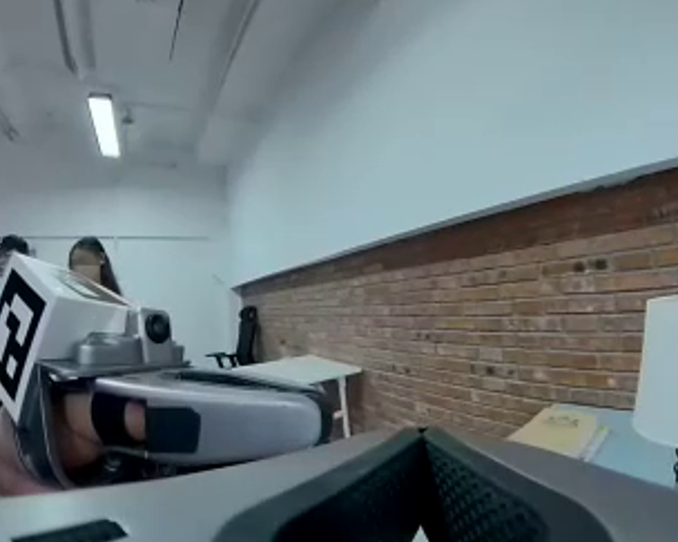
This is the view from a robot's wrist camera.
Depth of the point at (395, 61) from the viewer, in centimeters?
142.2 cm
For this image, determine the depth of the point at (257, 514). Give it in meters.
0.061 m
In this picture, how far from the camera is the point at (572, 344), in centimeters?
86.0 cm
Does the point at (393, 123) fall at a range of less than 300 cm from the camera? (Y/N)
Y
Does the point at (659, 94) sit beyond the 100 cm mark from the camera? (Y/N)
N
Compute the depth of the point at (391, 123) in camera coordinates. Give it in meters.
1.455 m
